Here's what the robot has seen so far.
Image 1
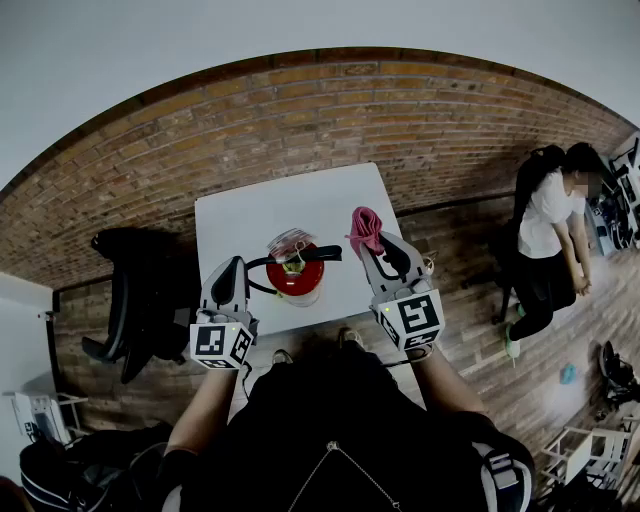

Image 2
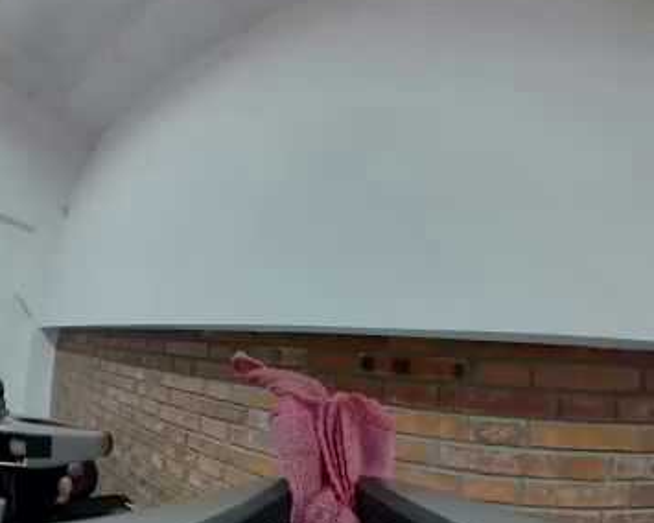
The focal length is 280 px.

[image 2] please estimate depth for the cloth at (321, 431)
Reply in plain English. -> The cloth at (321, 431) sits about 9.0 cm away.
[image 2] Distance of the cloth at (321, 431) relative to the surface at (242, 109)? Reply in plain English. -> Somewhere around 113.9 cm.
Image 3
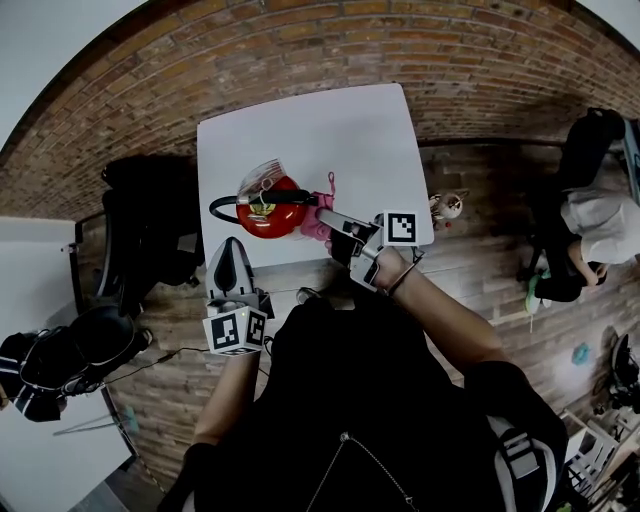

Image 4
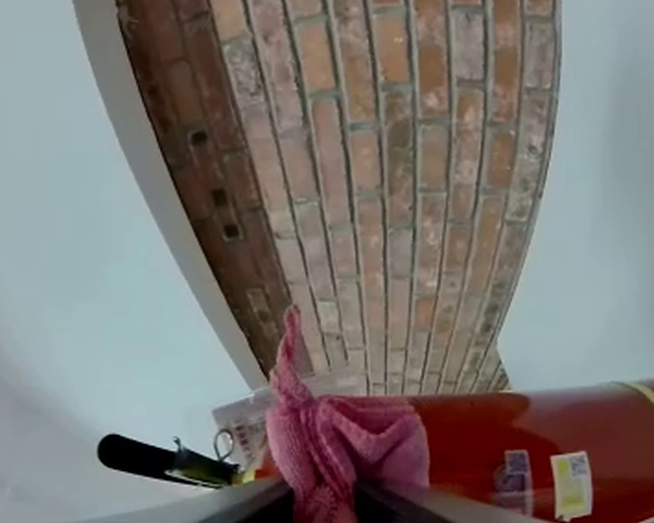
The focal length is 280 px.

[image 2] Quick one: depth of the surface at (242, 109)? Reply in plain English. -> Roughly 99.4 cm from the viewpoint.
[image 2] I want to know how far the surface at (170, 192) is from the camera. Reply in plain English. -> I'd estimate 100.7 cm.
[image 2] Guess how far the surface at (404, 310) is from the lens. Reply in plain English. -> It's about 45.8 cm away.
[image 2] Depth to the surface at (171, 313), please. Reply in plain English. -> 74.1 cm or so.
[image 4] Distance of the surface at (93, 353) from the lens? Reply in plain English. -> 68.0 cm.
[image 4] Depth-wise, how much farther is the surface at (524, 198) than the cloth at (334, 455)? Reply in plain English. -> That's about 40.5 cm.
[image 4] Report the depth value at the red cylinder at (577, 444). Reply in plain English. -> Depth: 9.1 cm.
